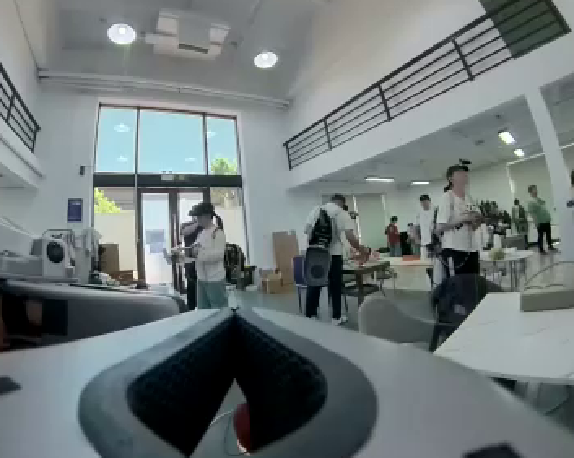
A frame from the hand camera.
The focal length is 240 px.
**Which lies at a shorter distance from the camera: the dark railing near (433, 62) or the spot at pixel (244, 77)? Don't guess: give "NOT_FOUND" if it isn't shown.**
The dark railing near (433, 62)

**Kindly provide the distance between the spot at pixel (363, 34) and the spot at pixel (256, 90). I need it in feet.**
About 9.3 ft

